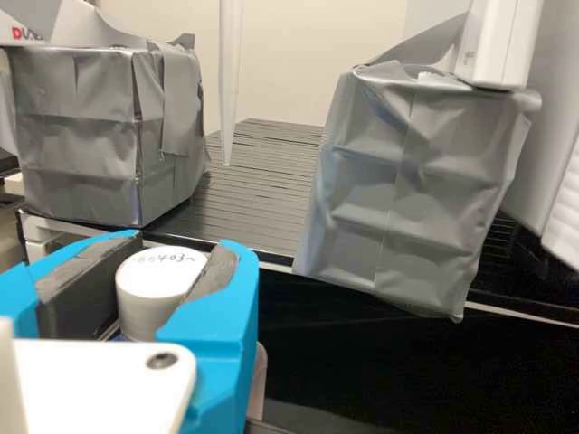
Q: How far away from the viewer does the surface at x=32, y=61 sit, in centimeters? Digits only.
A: 24
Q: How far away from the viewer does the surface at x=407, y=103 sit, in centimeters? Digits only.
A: 17
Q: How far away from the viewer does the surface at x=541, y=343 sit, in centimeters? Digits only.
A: 25
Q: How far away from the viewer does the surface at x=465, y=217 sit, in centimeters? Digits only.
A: 19
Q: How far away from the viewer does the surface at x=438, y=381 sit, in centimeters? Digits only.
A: 29
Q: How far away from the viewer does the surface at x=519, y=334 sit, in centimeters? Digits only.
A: 26
